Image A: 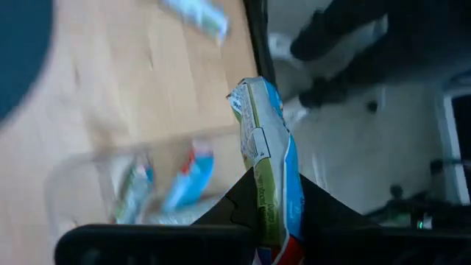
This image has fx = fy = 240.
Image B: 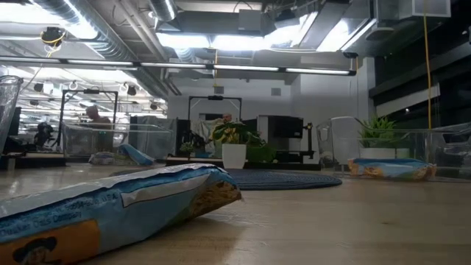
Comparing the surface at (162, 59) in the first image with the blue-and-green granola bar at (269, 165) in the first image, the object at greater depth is the surface at (162, 59) in the first image.
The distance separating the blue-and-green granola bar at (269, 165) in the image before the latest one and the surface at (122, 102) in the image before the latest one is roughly 11 inches.
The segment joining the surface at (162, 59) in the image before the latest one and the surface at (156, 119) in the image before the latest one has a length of 3 inches.
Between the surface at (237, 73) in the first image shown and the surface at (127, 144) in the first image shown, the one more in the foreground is the surface at (127, 144) in the first image shown.
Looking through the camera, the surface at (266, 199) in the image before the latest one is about 3 inches away.
